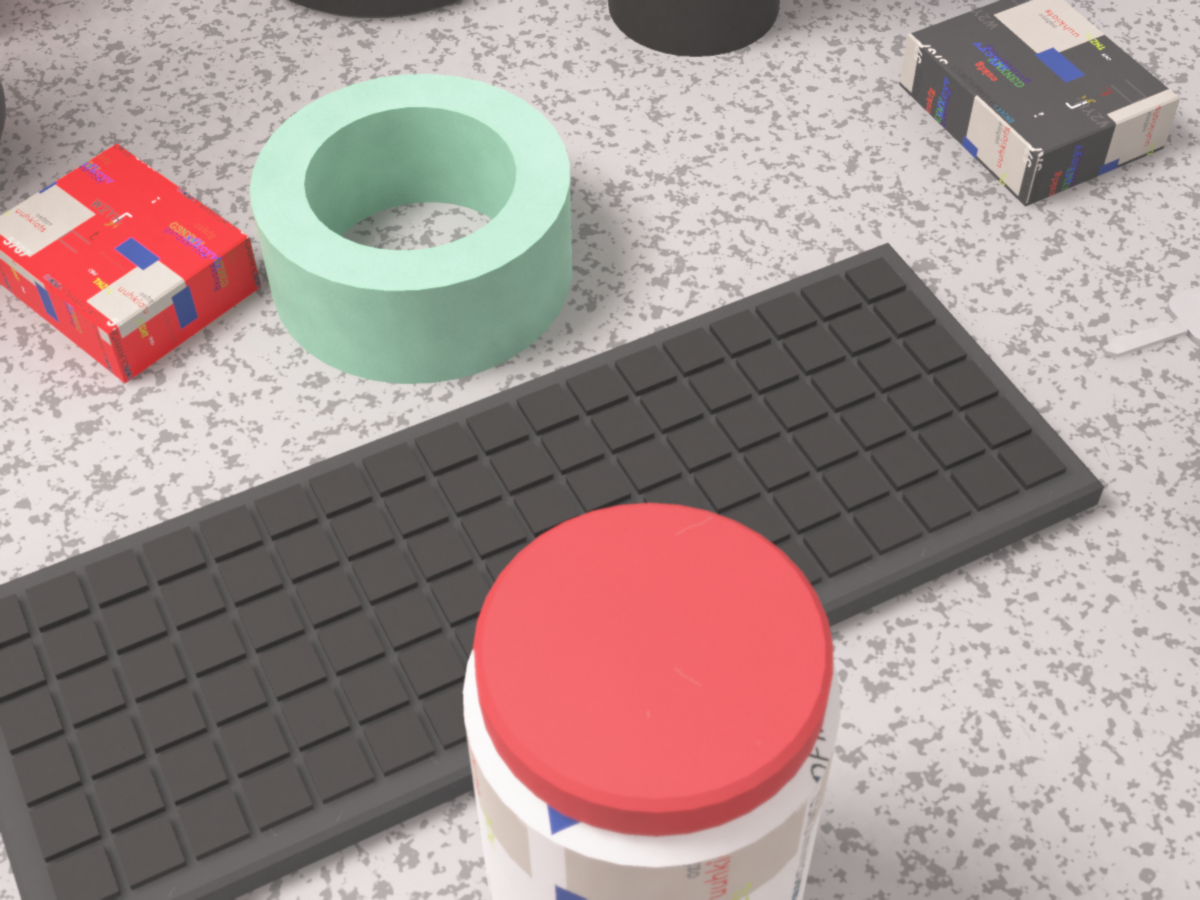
Q: camera to the keyboard at (x=380, y=559) distance pls
Use a full sentence.
A: The distance from the camera to the keyboard at (x=380, y=559) comes out to 528 mm.
Q: Which lies at a shorter distance from the camera: the point at (x=565, y=599) or the point at (x=1037, y=174)? Answer in a sentence.
A: Comparing the point at (x=565, y=599) with the point at (x=1037, y=174), the nearer to the camera is the point at (x=565, y=599).
Q: Which is the more faraway one, the box at (x=1037, y=94) or the jar at (x=650, y=713)? Answer in a sentence.
A: In this photo, of the box at (x=1037, y=94) and the jar at (x=650, y=713), the more distant one is the box.
